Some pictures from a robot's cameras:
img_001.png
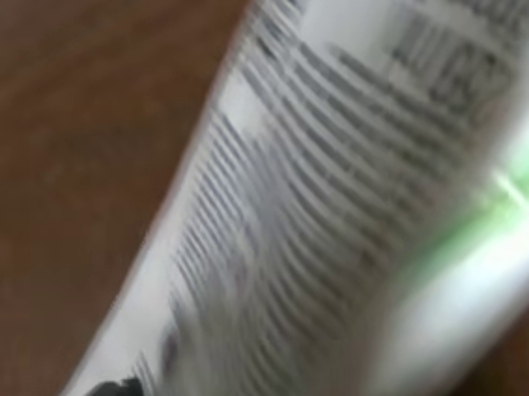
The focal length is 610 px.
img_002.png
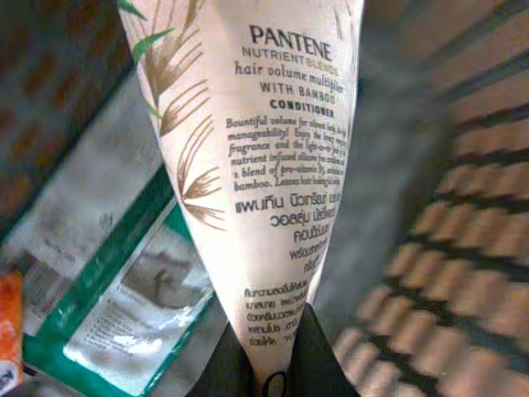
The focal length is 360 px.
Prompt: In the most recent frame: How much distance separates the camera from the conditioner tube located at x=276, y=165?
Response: 84 millimeters

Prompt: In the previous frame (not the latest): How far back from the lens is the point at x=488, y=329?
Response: 93 millimeters

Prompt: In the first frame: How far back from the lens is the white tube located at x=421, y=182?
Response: 89 millimeters

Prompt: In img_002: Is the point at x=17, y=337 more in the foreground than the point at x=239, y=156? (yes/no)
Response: no

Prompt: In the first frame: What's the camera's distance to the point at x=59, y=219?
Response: 150 millimeters

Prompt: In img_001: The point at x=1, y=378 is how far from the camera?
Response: 165 millimeters

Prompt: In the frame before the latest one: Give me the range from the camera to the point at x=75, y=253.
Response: 147 millimeters

